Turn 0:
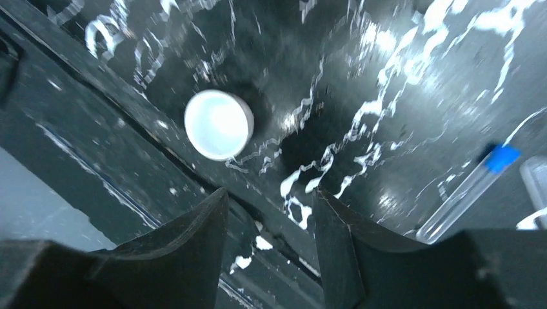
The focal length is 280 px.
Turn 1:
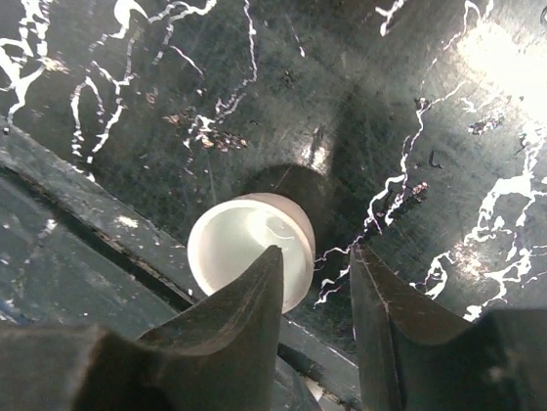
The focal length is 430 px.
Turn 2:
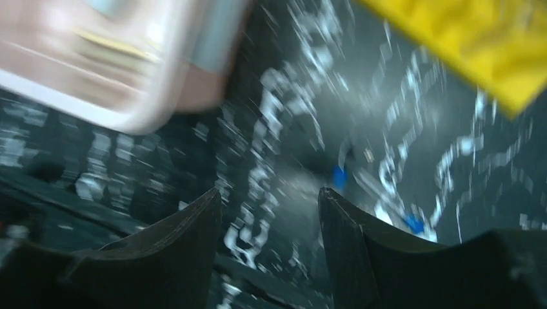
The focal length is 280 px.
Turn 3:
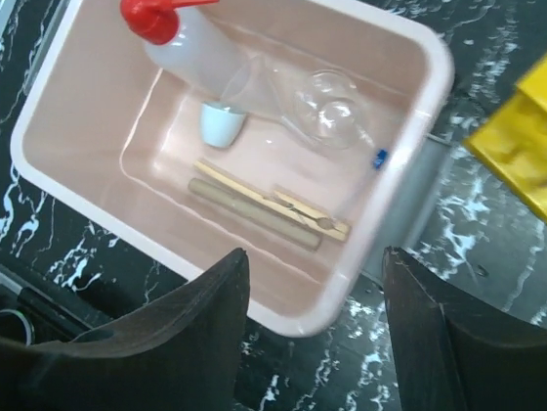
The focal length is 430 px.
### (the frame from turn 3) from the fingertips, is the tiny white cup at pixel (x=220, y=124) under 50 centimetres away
Yes.

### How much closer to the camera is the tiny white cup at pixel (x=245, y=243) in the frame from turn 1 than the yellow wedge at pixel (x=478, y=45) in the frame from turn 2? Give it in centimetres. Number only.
8

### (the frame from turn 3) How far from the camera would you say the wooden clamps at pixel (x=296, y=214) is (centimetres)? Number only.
42

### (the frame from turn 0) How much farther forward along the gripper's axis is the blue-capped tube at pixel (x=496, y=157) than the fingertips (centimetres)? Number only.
3

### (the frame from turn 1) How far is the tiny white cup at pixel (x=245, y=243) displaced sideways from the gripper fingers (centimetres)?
left 2

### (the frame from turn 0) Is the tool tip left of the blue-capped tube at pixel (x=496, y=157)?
Yes.

